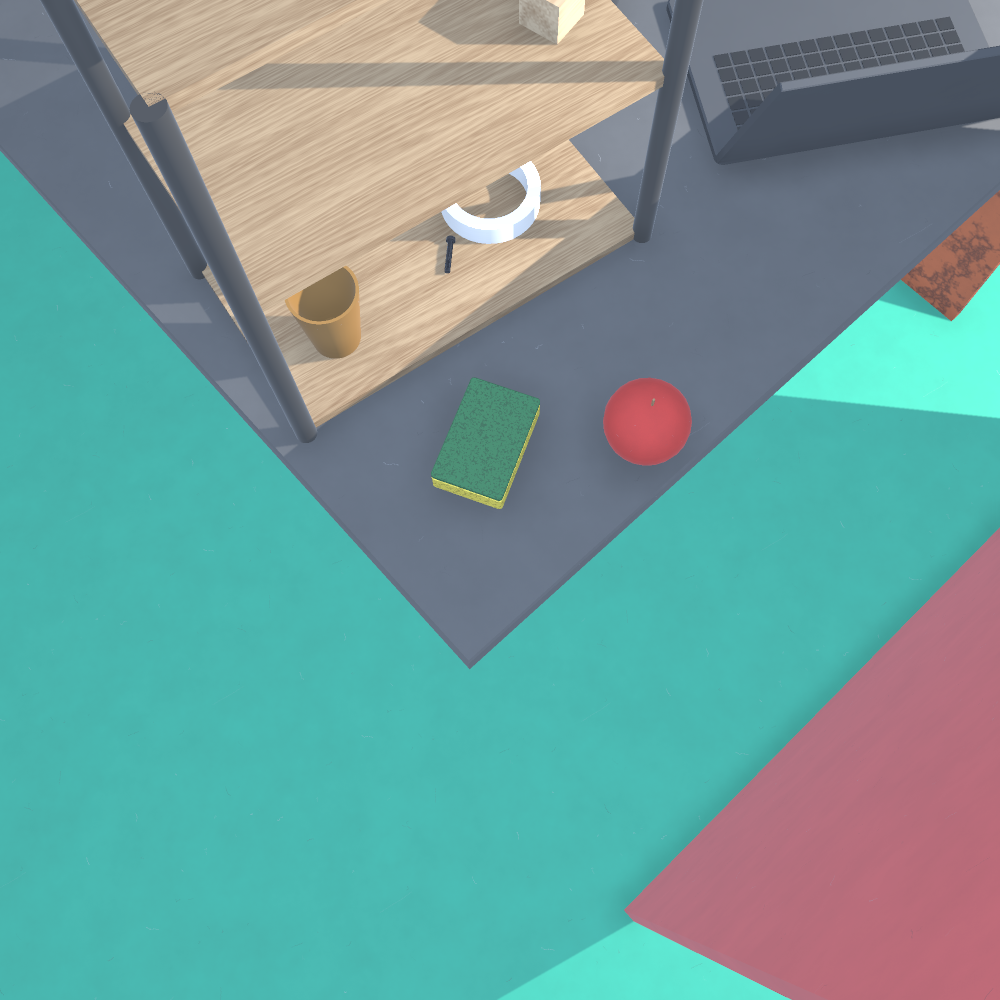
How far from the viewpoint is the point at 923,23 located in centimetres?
110.0

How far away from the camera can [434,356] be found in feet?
3.23

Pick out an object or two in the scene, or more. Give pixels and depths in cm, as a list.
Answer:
- cup [329,306]: 97.2 cm
- sponge [486,442]: 92.5 cm

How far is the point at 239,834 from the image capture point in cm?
147.2

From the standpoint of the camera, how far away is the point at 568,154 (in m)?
1.05

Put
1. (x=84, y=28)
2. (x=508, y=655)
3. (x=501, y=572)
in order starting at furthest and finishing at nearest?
(x=508, y=655), (x=501, y=572), (x=84, y=28)

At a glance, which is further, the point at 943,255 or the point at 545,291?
the point at 943,255

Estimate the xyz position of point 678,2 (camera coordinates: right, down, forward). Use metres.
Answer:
(0.130, -0.364, 0.746)

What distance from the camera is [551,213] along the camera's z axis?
102.7 cm

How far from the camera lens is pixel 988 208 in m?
1.51

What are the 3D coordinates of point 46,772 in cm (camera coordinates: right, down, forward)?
(-66.9, 40.2, 150.5)

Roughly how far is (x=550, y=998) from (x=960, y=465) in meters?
1.03

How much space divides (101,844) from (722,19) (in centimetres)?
135.4

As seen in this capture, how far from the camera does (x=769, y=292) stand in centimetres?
100.6

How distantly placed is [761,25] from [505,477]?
23.48 inches

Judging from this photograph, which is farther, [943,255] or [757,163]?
[943,255]

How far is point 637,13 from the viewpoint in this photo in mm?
1126

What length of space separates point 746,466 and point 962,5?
73.5 centimetres
